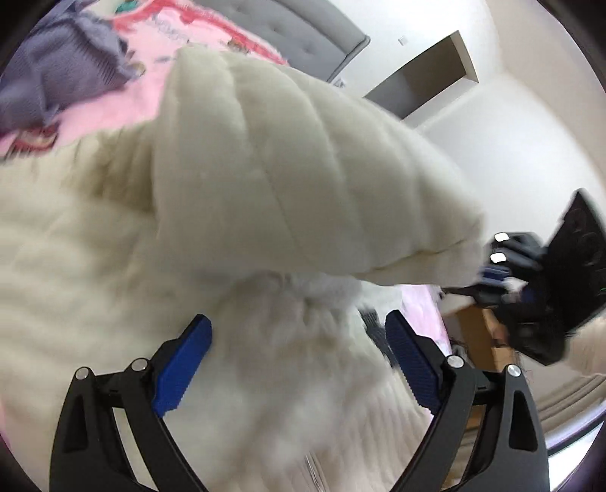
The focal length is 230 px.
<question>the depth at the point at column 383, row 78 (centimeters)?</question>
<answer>158.6 cm</answer>
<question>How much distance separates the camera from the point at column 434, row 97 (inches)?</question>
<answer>78.6 in</answer>
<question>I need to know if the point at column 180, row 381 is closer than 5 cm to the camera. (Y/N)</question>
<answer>N</answer>
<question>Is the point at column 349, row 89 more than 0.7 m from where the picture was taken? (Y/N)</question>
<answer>Y</answer>
